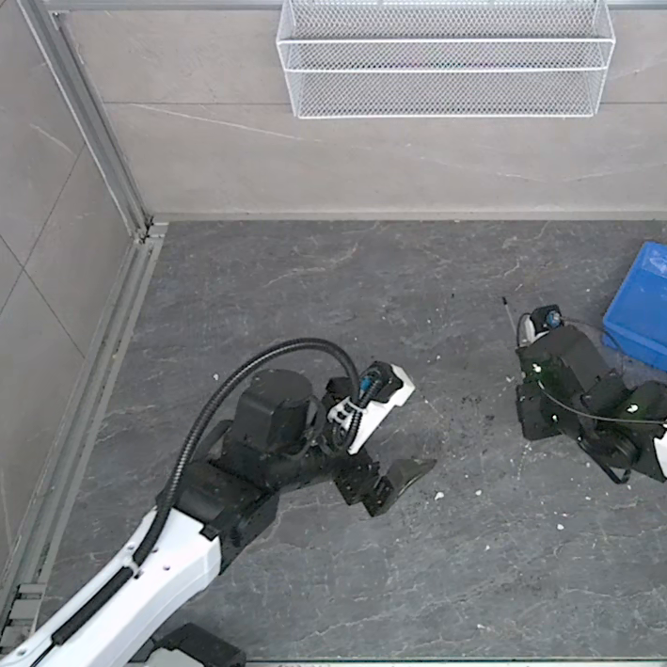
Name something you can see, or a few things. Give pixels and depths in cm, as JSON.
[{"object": "white wire mesh basket", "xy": [333, 66], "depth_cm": 90.1}]
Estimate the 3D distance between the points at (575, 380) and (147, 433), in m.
0.642
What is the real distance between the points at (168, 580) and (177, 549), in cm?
2.4
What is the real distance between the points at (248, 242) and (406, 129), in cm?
34.3
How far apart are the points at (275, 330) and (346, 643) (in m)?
0.468
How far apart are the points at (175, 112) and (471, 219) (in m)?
0.529
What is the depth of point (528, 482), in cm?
92.3
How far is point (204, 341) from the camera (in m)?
1.068
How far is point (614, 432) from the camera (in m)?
0.629
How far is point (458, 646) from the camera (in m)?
0.793
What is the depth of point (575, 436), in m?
0.689
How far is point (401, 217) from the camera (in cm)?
125.7
